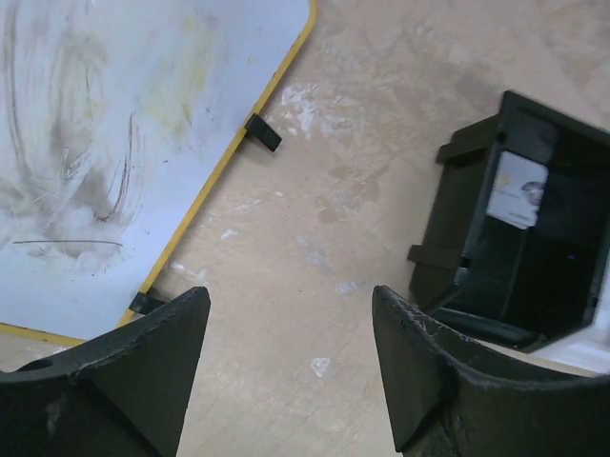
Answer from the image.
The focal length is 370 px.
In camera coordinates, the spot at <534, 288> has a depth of 32.3 centimetres.
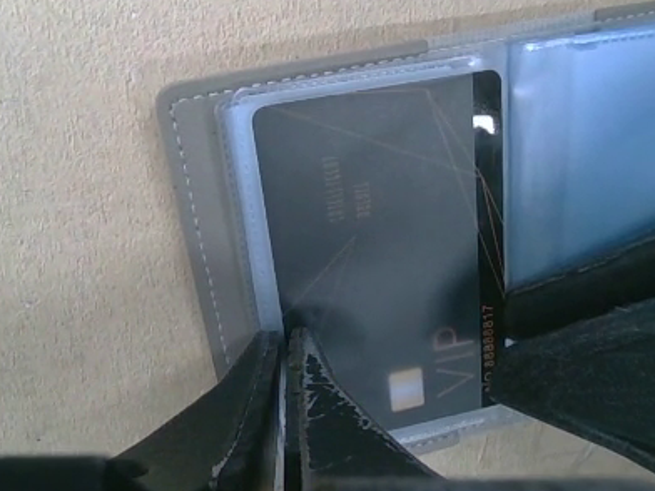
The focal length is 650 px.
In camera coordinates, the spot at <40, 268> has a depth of 13.8 centimetres.
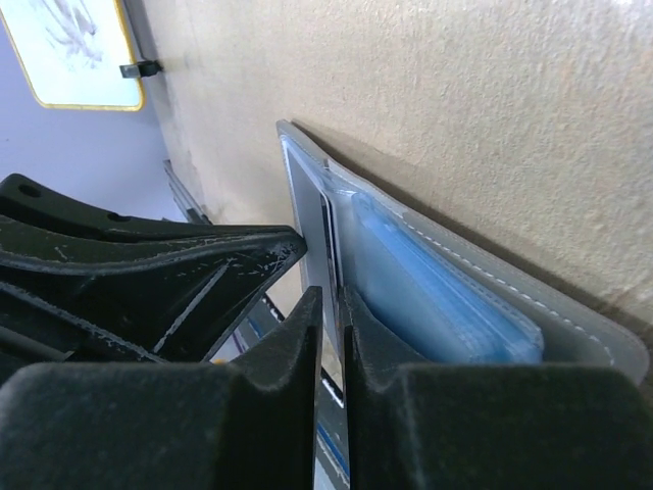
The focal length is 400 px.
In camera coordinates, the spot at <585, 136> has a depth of 7.0 centimetres.
